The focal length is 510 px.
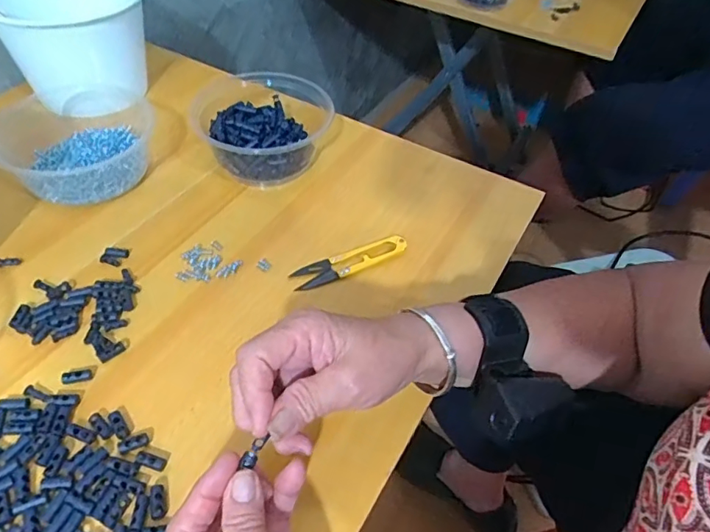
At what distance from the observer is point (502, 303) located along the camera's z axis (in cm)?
33.3

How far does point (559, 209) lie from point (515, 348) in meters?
0.806

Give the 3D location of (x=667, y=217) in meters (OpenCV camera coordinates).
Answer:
(0.662, -0.104, 1.100)

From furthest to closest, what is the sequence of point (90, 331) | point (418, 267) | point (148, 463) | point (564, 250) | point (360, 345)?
1. point (564, 250)
2. point (418, 267)
3. point (90, 331)
4. point (148, 463)
5. point (360, 345)

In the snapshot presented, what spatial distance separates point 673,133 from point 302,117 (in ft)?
1.564

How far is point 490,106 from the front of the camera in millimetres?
1219

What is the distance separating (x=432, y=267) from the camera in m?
0.431

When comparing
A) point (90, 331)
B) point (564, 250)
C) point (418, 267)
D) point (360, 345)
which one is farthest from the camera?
point (564, 250)

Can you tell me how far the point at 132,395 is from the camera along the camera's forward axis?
1.107ft

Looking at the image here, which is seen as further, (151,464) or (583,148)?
(583,148)

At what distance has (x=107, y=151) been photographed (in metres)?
0.472

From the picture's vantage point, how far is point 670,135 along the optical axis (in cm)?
66.8

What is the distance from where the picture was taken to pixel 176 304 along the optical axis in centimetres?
39.1

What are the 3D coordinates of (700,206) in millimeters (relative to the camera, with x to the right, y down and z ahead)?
(705, -123, 1060)

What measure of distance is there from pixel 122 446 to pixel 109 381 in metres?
0.051

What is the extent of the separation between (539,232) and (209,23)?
2.345ft

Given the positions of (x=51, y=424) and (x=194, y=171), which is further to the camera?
(x=194, y=171)

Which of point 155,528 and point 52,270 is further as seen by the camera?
point 52,270

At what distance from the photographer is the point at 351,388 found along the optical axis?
0.851 ft

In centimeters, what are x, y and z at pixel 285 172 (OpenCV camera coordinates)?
(-6.5, -8.8, 47.2)

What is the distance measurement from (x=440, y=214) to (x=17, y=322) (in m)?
0.359

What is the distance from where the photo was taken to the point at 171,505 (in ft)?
0.965

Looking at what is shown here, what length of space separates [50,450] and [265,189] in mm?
273
